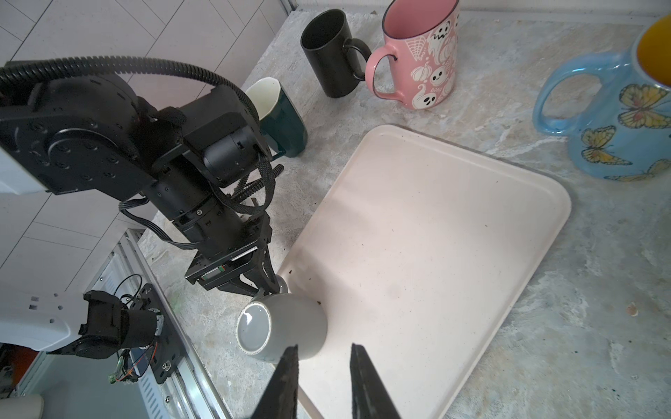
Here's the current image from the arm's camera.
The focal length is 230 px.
Compute the displacement from the fingertips to the dark green mug in the end-effector frame. Answer in inches. Count right and up and forward as positive.
(-2.9, 2.0, 13.9)
